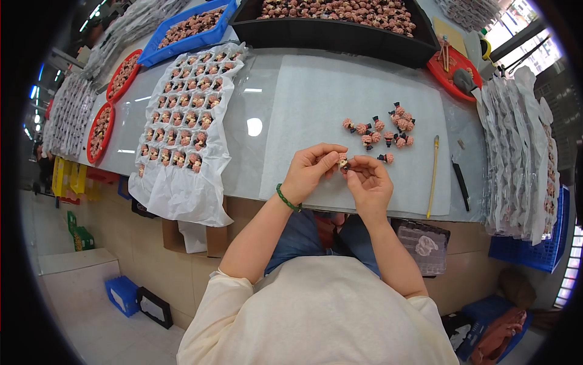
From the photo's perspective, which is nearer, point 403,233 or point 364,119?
point 364,119

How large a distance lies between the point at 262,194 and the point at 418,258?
1.011 meters

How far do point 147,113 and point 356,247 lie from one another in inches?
26.81

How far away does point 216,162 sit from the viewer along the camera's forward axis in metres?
0.325

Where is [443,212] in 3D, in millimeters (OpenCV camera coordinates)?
(297, 64, 313)

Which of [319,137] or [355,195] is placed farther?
[319,137]

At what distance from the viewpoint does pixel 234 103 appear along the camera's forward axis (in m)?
0.367

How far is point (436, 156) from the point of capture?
323 mm

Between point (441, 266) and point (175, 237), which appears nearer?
point (441, 266)

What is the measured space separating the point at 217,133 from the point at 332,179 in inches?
9.33

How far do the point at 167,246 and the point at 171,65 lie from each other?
1005 millimetres

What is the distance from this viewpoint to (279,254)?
0.472m

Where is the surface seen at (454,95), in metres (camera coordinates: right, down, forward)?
(0.414, -0.237, 0.347)

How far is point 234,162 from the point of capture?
0.352 meters

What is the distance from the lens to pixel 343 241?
525mm

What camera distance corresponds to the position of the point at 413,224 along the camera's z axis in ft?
3.004

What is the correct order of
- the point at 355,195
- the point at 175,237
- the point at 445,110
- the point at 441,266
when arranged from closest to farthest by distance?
the point at 355,195 → the point at 445,110 → the point at 441,266 → the point at 175,237

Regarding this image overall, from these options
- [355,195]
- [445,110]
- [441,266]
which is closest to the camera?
[355,195]

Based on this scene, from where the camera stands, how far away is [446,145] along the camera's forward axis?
32.9 cm

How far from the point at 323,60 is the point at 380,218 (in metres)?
0.359

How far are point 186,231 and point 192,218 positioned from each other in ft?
2.761

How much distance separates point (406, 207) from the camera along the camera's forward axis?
32.3 cm

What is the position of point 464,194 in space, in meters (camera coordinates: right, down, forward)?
(0.368, 0.029, 0.311)
